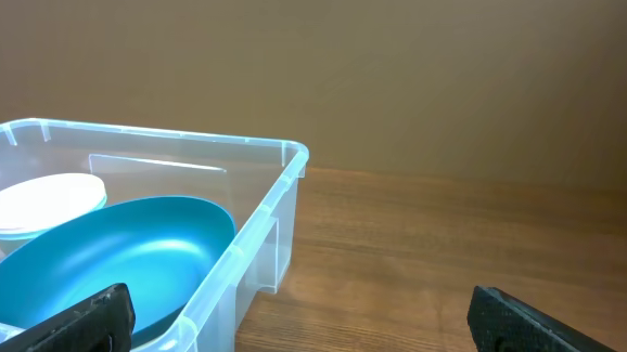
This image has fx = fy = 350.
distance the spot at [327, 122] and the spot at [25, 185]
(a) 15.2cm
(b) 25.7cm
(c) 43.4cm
(c) 43.4cm
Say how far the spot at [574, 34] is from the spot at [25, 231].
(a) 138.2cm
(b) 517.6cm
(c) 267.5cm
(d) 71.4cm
(d) 71.4cm
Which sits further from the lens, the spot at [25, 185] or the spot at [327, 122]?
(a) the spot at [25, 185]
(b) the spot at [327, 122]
(b) the spot at [327, 122]
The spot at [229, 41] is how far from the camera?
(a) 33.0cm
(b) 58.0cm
(b) 58.0cm
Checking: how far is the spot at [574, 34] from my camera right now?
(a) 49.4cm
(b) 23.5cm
(a) 49.4cm
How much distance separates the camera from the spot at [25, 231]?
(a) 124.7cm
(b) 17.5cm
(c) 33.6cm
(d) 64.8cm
(c) 33.6cm
